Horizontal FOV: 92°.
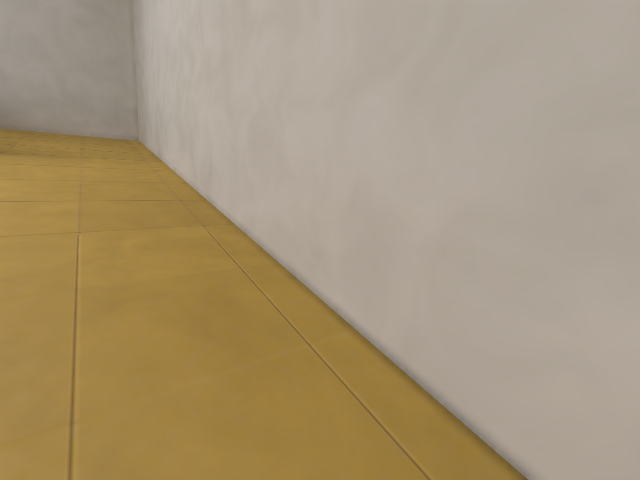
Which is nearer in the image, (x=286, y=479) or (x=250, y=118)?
(x=286, y=479)

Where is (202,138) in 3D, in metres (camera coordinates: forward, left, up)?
(2.425, 0.914, 0.790)

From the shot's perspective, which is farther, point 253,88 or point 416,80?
point 253,88

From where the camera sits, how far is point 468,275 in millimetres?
757

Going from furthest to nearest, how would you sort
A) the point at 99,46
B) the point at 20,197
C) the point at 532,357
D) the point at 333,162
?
the point at 99,46 → the point at 20,197 → the point at 333,162 → the point at 532,357

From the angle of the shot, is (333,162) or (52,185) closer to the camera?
(333,162)

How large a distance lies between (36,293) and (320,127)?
3.743 feet

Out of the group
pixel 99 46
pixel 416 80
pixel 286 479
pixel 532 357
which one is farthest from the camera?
pixel 99 46

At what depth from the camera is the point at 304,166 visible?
130.0 centimetres

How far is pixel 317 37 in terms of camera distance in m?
1.159

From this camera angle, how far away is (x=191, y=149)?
106.74 inches

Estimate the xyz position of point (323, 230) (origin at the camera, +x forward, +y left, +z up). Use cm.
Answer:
(122.8, -1.4, 3.7)

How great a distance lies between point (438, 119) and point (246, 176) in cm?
124.1

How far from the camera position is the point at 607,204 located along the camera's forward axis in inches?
21.32

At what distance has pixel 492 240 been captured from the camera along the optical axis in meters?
0.705

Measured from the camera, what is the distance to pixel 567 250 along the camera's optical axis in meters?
0.593

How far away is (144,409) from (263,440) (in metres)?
0.282

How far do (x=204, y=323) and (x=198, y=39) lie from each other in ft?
7.332

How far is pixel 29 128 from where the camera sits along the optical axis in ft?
15.118

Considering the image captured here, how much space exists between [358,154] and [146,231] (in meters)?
1.271

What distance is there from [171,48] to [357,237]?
121.45 inches

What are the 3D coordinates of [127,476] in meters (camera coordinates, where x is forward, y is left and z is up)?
(0.578, 0.357, -0.439)

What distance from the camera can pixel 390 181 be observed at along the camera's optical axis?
36.67 inches
